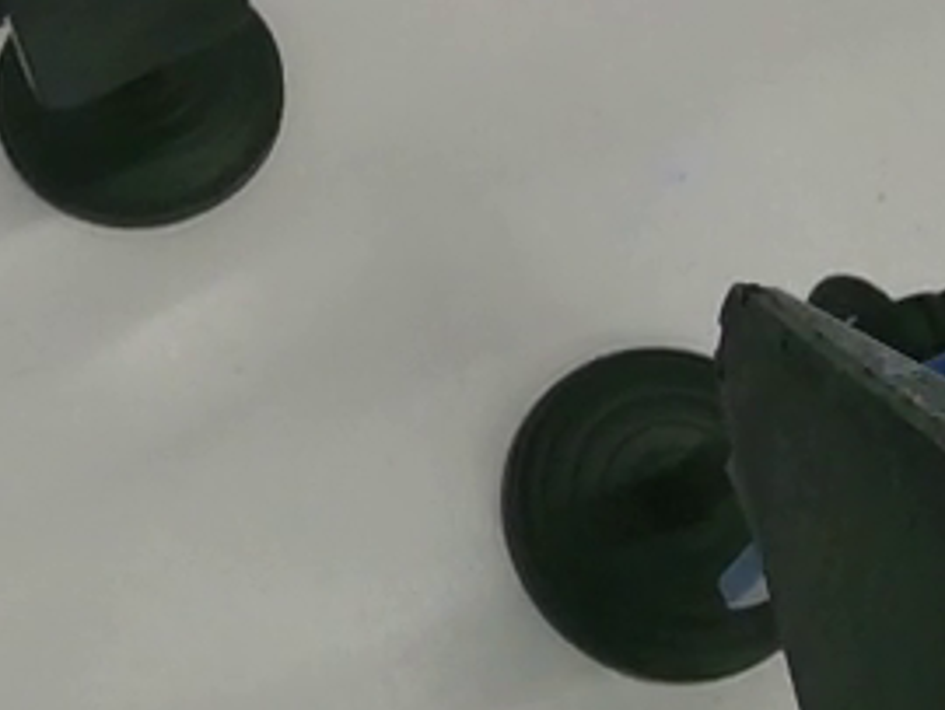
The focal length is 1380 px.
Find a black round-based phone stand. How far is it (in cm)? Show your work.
Position in the image: (621, 512)
Endpoints: (590, 363), (663, 680)
Size in the image = √((663 − 590)² + (680 − 363)²) = 325 px
Actual size ≈ 10.6 cm
Depth = focal length × actual size ÷ size in the image = 1380 × 10.6 ÷ 325 = 45.0 cm
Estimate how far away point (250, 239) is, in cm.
51.4
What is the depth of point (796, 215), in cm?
52.6
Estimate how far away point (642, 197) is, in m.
0.53
